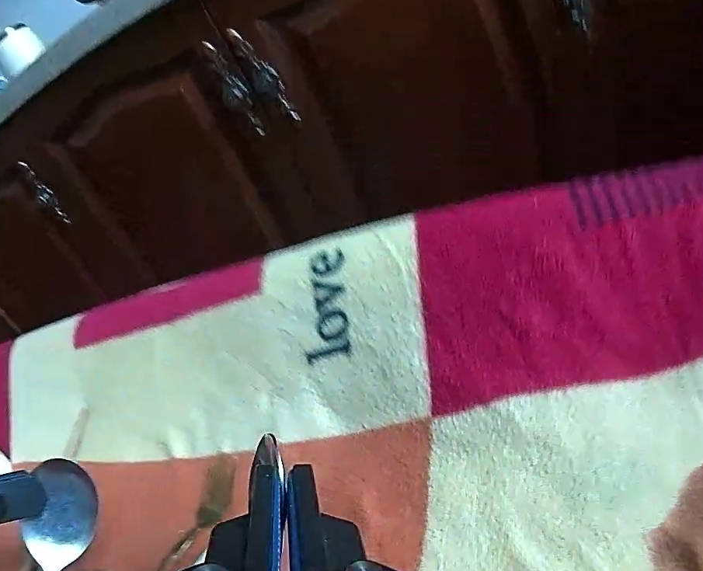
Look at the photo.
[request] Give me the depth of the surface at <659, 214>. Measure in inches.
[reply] Around 7.6 inches
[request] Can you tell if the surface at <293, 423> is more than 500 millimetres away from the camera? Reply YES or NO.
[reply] NO
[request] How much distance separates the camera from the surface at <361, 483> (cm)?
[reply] Around 19.7 centimetres
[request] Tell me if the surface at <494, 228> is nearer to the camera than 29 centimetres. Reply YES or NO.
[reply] YES
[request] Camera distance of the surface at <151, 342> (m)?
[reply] Around 0.275 metres
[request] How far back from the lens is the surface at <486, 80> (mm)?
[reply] Around 543 millimetres
